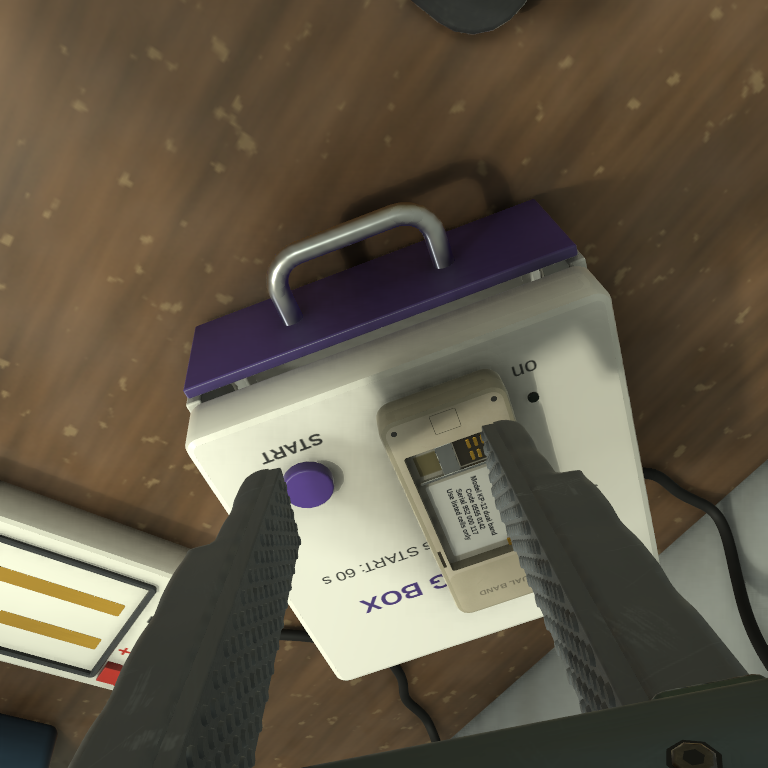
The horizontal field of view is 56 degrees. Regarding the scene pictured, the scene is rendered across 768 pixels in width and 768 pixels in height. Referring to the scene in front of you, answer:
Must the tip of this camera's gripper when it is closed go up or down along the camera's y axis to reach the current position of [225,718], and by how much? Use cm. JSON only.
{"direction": "down", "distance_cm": 2.5}

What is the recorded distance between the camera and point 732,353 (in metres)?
0.34

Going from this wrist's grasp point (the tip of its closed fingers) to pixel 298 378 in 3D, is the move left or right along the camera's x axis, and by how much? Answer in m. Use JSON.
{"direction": "left", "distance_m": 0.031}

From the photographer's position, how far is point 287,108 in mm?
258

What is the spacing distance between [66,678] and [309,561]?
224mm

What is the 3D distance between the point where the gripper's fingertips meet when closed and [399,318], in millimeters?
68

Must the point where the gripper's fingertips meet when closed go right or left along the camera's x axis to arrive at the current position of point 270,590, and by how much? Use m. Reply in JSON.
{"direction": "left", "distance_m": 0.027}

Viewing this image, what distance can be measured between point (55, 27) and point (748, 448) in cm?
36.3

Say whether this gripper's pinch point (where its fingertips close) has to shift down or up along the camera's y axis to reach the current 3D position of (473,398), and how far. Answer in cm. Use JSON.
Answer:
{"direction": "up", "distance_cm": 2.4}

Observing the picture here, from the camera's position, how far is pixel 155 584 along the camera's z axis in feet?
1.14

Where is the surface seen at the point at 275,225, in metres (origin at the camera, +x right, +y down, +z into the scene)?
(-0.042, -0.062, 0.281)

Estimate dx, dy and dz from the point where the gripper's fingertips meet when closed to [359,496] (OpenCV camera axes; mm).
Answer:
(-10, 12, 57)

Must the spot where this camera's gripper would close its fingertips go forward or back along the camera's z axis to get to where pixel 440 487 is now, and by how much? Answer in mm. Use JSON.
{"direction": "forward", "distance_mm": 48}

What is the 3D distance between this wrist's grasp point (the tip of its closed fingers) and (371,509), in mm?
64

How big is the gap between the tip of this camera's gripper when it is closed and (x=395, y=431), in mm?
30

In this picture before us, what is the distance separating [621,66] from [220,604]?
0.24m

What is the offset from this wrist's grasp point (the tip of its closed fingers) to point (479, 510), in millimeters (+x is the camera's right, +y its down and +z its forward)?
(33, 17, 57)

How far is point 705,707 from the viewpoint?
70mm

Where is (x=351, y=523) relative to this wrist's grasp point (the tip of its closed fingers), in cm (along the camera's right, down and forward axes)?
(-1.4, 2.3, 6.3)

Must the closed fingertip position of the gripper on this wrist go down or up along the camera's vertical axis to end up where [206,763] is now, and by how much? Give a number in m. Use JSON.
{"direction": "down", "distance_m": 0.026}
